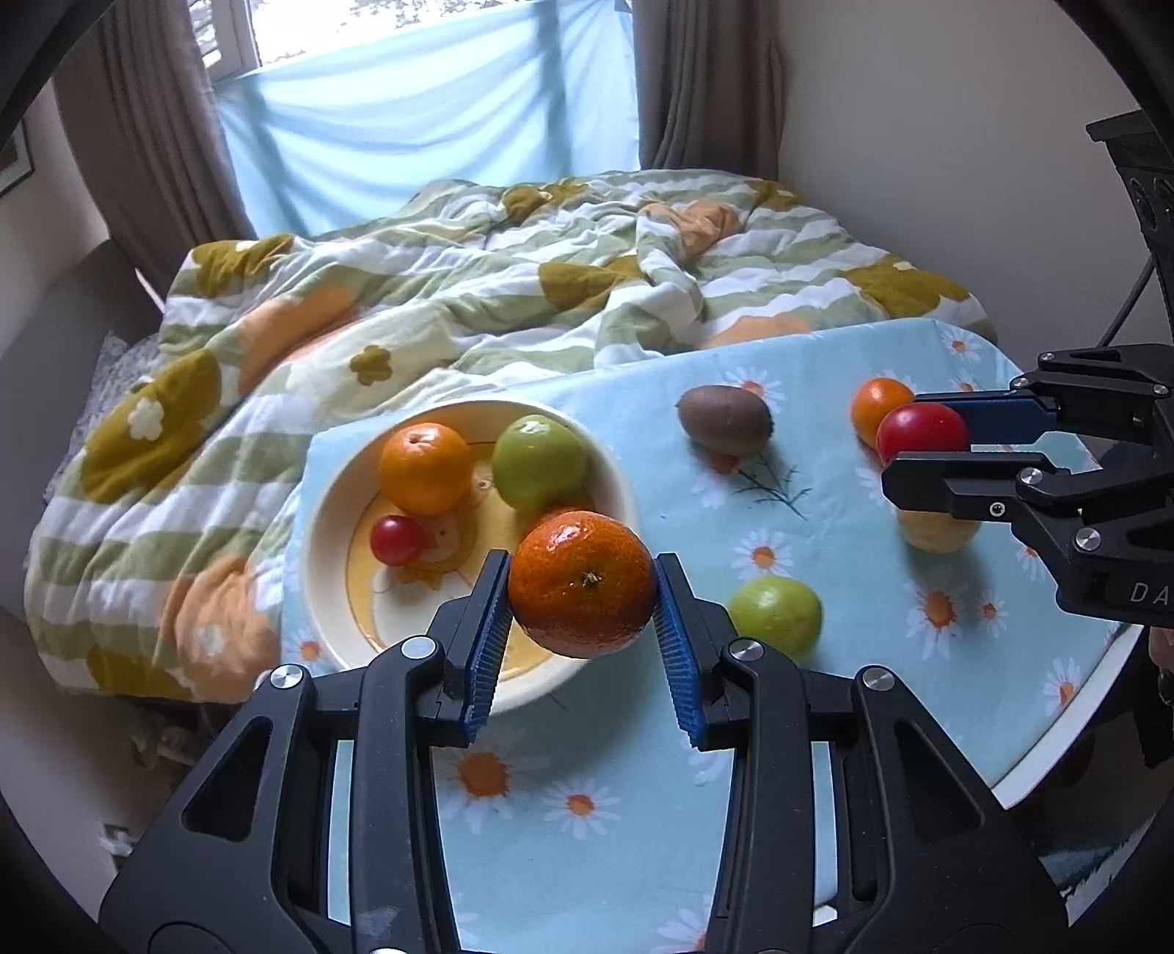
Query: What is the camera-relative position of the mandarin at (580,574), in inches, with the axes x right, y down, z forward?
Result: (0.0, 1.1, 3.8)
